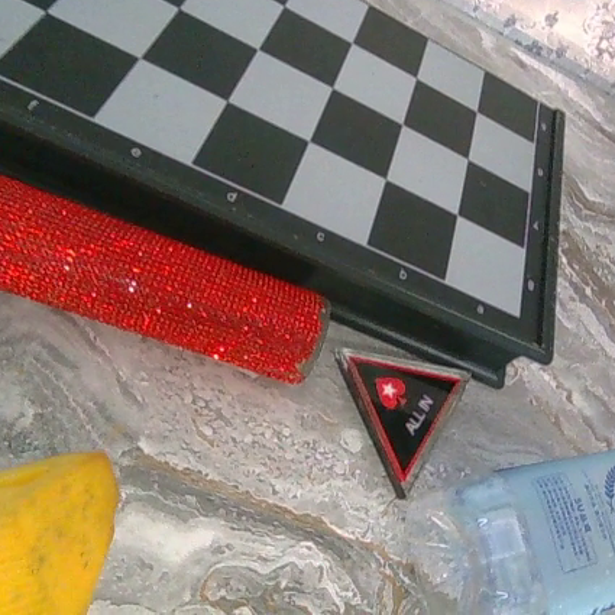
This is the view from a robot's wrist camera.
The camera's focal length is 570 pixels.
If you rotated this photo by 180 degrees, would the blue-capped bottle at (582,534) be the higher of the two, compared with the triangular chip at (405,398)?
yes
Would the claim 'the blue-capped bottle at (582,534) sits to the left of the triangular chip at (405,398) from the camera's view' be a mistake?
yes
A tool is carried from the blue-capped bottle at (582,534) straight over to the triangular chip at (405,398). Does it head right or left in the picture?
left
Trimming the picture strip by strip from its bottom, does the blue-capped bottle at (582,534) survive longer than the triangular chip at (405,398)?
no
